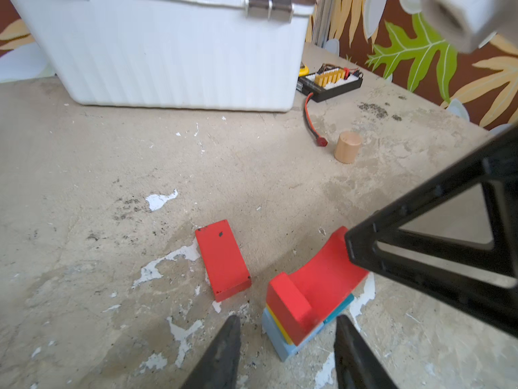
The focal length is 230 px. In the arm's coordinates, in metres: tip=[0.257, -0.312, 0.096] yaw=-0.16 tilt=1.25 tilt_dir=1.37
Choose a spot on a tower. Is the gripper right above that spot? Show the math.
Tower: pixel (301, 308)
Spot straight below the gripper: (270, 374)
Offset right in the image ≈ 0.010 m
Offset up in the image ≈ 0.014 m
Image right, in the arm's axes = (cos(yaw), sin(yaw)) = (cos(-0.16), sin(-0.16)) = (0.987, -0.159)
Image up, in the arm's axes = (-sin(yaw), cos(yaw)) = (0.159, 0.987)
Move = offset right × image right + offset up × image up = 0.010 × (0.987, -0.159) + 0.014 × (0.159, 0.987) = (0.012, 0.012) m
Goal = tip + move = (0.257, -0.312) + (0.012, 0.012) = (0.269, -0.300) m
Length of the move = √(0.012² + 0.012²) = 0.017 m
Lined up (within 0.02 m)? 0.017 < 0.02, so yes
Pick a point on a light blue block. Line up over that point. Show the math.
Light blue block: pixel (282, 345)
Spot straight below the gripper: (270, 374)
Offset right in the image ≈ 0.005 m
Offset up in the image ≈ 0.010 m
Image right, in the arm's axes = (cos(yaw), sin(yaw)) = (cos(-0.16), sin(-0.16)) = (0.987, -0.159)
Image up, in the arm's axes = (-sin(yaw), cos(yaw)) = (0.159, 0.987)
Move = offset right × image right + offset up × image up = 0.005 × (0.987, -0.159) + 0.010 × (0.159, 0.987) = (0.007, 0.009) m
Goal = tip + move = (0.257, -0.312) + (0.007, 0.009) = (0.264, -0.303) m
Length of the move = √(0.007² + 0.009²) = 0.011 m
Lined up to begin with (within 0.02 m)? 0.011 < 0.02, so yes
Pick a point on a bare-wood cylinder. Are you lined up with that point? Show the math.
Bare-wood cylinder: pixel (348, 147)
Spot straight below the gripper: (270, 374)
Offset right in the image ≈ 0.089 m
Offset up in the image ≈ 0.220 m
Image right, in the arm's axes = (cos(yaw), sin(yaw)) = (cos(-0.16), sin(-0.16)) = (0.987, -0.159)
Image up, in the arm's axes = (-sin(yaw), cos(yaw)) = (0.159, 0.987)
Move = offset right × image right + offset up × image up = 0.089 × (0.987, -0.159) + 0.220 × (0.159, 0.987) = (0.123, 0.203) m
Goal = tip + move = (0.257, -0.312) + (0.123, 0.203) = (0.380, -0.109) m
Length of the move = √(0.123² + 0.203²) = 0.237 m
Lined up (within 0.02 m)? 0.237 ≥ 0.02, so no
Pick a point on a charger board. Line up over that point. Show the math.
Charger board: pixel (329, 78)
Spot straight below the gripper: (270, 374)
Offset right in the image ≈ 0.095 m
Offset up in the image ≈ 0.436 m
Image right, in the arm's axes = (cos(yaw), sin(yaw)) = (cos(-0.16), sin(-0.16)) = (0.987, -0.159)
Image up, in the arm's axes = (-sin(yaw), cos(yaw)) = (0.159, 0.987)
Move = offset right × image right + offset up × image up = 0.095 × (0.987, -0.159) + 0.436 × (0.159, 0.987) = (0.163, 0.415) m
Goal = tip + move = (0.257, -0.312) + (0.163, 0.415) = (0.420, 0.103) m
Length of the move = √(0.163² + 0.415²) = 0.446 m
Lined up to begin with (within 0.02 m)? 0.446 ≥ 0.02, so no
